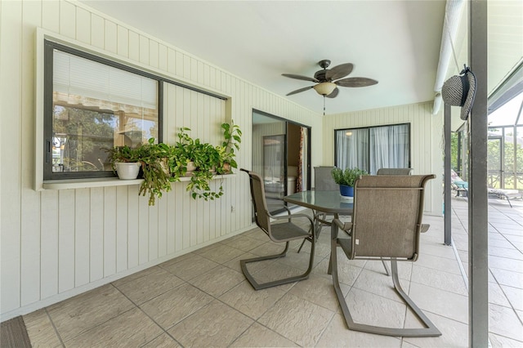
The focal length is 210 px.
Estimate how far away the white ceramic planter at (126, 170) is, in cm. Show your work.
Edge pixels: (115, 165), (141, 165)
True span ≈ 24.8 cm
Apparent span = 141 - 115 = 26 px
Distance = focal length × true span / apparent span = 210 × 24.8 / 26 = 200.3 cm
